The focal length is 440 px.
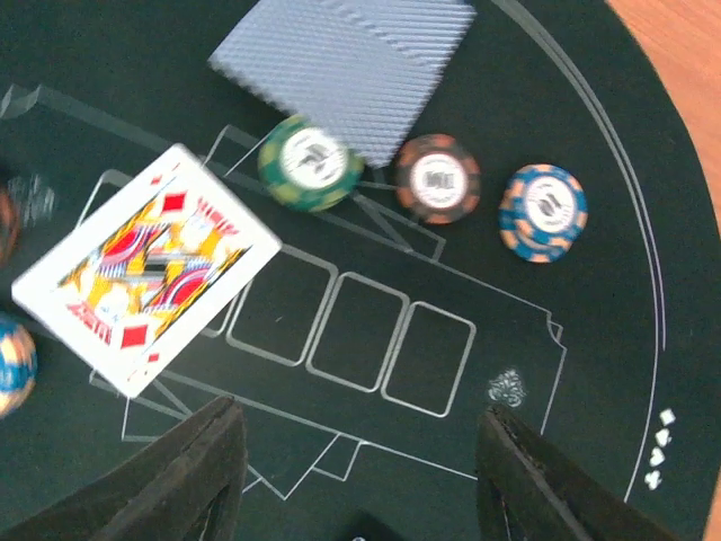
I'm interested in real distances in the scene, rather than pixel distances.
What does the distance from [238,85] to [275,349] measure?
0.387 ft

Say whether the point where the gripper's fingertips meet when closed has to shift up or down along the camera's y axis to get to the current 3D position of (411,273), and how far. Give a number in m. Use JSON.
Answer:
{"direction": "up", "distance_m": 0.032}

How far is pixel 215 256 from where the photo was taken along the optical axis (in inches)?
7.31

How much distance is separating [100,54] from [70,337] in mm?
118

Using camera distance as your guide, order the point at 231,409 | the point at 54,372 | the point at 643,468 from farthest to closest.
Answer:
the point at 643,468 → the point at 54,372 → the point at 231,409

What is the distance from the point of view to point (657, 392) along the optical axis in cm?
23.0

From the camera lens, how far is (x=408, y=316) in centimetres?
20.3

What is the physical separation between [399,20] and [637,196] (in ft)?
0.518

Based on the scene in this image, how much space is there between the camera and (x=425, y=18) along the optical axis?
21.6cm

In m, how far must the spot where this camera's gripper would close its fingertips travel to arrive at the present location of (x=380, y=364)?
0.103

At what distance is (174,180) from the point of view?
185 mm

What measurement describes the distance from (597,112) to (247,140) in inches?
7.41

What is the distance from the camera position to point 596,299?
22.8cm

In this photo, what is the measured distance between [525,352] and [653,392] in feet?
0.259

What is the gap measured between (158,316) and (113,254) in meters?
0.031

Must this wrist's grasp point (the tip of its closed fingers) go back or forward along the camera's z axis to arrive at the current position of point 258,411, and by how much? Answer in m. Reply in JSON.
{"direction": "forward", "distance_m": 0.088}

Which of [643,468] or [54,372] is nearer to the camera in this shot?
[54,372]

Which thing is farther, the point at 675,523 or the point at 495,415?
the point at 675,523

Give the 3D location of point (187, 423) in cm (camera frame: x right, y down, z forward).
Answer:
(-2.9, 2.6, 7.3)

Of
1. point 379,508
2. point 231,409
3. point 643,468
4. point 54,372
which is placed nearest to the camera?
point 231,409

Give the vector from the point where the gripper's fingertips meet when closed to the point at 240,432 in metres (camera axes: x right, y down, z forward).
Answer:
(-0.025, -0.001, -0.006)

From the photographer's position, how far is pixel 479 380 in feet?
0.681

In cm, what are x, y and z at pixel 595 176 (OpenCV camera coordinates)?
(12.6, -5.0, 23.5)

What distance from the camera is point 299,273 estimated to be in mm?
193

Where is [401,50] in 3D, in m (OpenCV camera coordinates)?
(0.019, -0.105, 0.210)

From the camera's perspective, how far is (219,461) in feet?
0.249

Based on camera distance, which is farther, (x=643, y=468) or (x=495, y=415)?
(x=643, y=468)
